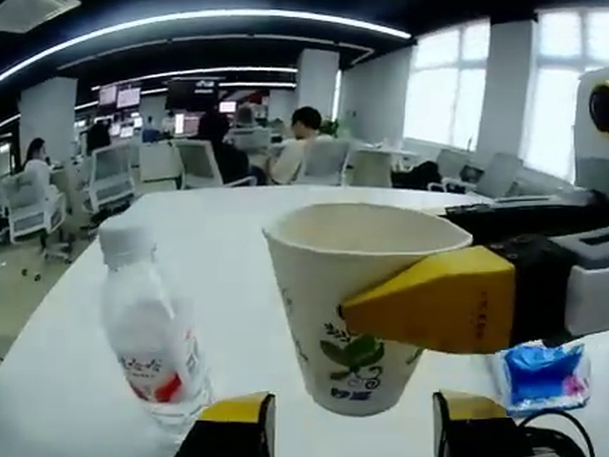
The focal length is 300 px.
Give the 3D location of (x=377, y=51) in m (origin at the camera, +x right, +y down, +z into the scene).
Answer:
(1.276, -3.523, 4.966)

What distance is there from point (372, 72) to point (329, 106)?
1.103 metres

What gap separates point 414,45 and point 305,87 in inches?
87.60

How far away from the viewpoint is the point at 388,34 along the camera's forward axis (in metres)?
4.023

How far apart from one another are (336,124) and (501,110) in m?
2.004

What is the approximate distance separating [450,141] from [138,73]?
5.746 meters

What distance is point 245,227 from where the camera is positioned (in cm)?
65.0

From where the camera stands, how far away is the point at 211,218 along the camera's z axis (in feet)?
2.291

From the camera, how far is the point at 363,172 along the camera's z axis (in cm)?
337.8

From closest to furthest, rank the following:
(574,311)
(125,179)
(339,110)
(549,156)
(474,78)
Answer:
1. (574,311)
2. (549,156)
3. (125,179)
4. (474,78)
5. (339,110)

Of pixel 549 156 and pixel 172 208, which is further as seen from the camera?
pixel 549 156

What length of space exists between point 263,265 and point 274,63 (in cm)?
623.7

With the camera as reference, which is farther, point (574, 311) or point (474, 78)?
point (474, 78)

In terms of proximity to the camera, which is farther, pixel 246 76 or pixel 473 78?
pixel 246 76

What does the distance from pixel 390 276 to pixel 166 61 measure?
6.535m

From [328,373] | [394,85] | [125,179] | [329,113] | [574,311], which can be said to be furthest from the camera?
[329,113]

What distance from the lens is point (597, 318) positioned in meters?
0.051

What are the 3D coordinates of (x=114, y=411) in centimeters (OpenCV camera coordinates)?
(-18.6, 15.7, 19.6)

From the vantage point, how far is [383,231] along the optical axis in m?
0.134

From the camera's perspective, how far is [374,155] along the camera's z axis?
126.98 inches

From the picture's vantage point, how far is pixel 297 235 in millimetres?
125

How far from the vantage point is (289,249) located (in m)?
0.093

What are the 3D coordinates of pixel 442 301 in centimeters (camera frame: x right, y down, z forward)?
(3.5, 1.8, 6.8)
